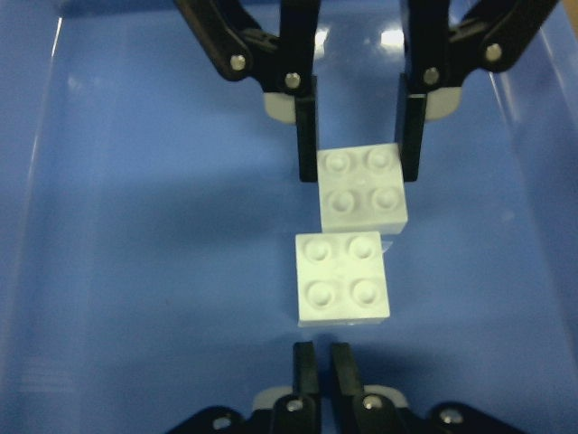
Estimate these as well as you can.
What would you say the width of the white block at (341, 288) is? (Unit: cm) Tell me briefly.

About 3.0 cm, judging by the image.

From this vantage point, how far off is the white block at (341, 288)? (Unit: cm) Tell me briefly.

14.5 cm from the camera.

